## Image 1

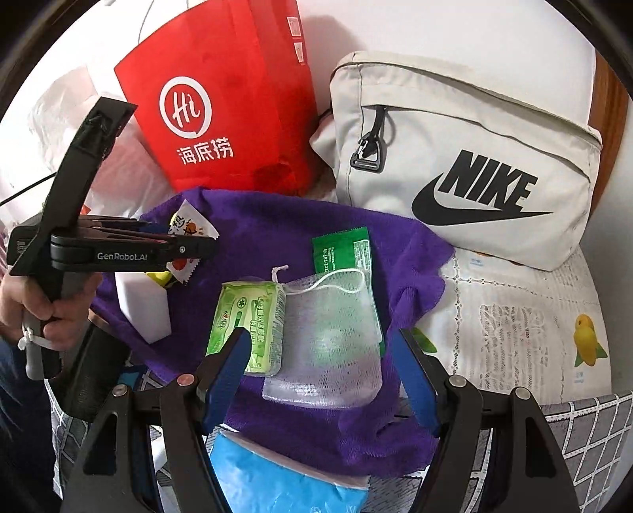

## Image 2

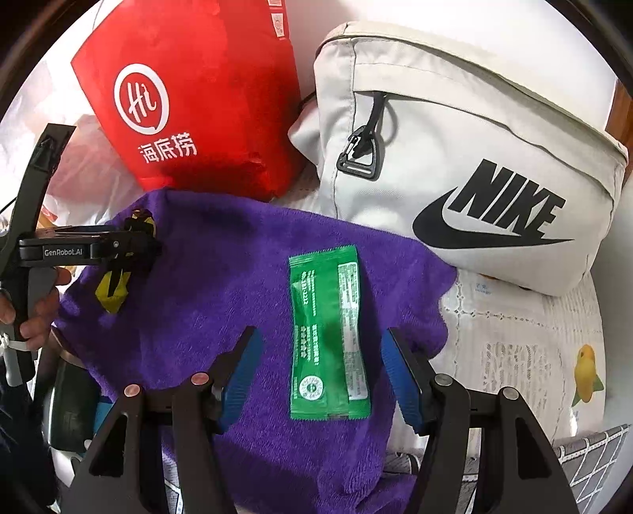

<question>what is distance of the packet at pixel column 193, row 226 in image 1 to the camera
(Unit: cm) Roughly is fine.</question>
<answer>I'd say 20 cm.</answer>
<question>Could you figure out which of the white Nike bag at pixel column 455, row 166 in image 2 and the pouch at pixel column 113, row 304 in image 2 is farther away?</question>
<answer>The pouch, it's more distant.</answer>
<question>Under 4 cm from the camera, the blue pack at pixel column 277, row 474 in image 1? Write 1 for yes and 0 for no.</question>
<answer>0</answer>
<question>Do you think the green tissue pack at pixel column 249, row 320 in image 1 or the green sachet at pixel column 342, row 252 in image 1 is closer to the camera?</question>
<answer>The green tissue pack sits closer.</answer>
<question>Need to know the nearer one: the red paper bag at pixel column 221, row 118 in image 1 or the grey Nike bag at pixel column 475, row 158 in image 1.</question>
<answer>The grey Nike bag is the nearer one.</answer>
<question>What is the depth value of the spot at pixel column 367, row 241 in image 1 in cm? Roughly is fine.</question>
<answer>Roughly 22 cm from the viewpoint.</answer>
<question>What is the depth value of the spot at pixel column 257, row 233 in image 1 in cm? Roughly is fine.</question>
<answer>Around 27 cm.</answer>
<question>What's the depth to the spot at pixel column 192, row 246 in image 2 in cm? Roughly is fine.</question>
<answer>Somewhere near 23 cm.</answer>
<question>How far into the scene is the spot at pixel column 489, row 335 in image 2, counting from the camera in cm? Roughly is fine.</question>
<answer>Approximately 16 cm.</answer>
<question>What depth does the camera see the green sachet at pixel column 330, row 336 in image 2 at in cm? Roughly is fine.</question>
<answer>I'd estimate 16 cm.</answer>
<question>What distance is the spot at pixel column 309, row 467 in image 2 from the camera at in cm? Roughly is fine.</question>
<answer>Maybe 12 cm.</answer>
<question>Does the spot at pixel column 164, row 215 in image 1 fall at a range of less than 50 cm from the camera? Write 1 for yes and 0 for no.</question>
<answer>1</answer>
